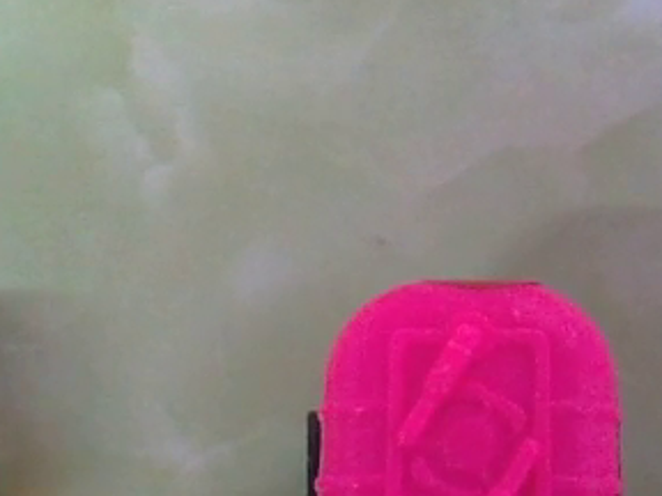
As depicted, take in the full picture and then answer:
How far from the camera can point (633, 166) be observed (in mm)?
104

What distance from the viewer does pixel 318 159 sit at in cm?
10.9

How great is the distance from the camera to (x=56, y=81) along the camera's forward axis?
11.6 cm

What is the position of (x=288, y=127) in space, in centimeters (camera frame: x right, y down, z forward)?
(-0.5, -1.4, 11.1)

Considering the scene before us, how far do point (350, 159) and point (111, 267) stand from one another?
0.101ft

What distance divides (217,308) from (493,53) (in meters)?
0.045

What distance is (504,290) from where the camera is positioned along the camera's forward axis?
0.074m

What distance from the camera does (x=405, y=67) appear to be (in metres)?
0.110

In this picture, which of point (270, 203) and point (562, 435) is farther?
point (270, 203)

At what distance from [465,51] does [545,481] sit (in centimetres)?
5.9

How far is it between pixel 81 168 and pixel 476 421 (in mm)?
64

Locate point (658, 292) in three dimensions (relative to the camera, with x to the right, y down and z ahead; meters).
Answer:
(0.038, 0.005, 0.101)

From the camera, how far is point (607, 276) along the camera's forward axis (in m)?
0.102

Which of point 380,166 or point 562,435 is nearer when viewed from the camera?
point 562,435

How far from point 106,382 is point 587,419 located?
0.200 ft

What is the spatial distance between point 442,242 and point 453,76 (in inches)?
0.79

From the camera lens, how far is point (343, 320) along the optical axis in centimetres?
10.5

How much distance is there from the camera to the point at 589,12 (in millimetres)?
108

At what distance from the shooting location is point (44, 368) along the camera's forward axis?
11.0cm

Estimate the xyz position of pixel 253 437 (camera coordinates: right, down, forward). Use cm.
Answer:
(-0.9, 2.2, 10.5)
